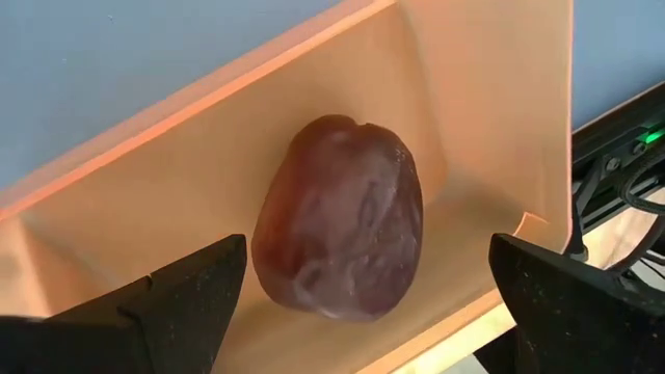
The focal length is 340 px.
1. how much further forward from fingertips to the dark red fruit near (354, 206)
About 0.017 m
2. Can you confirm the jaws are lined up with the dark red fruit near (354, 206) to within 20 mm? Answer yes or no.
Yes
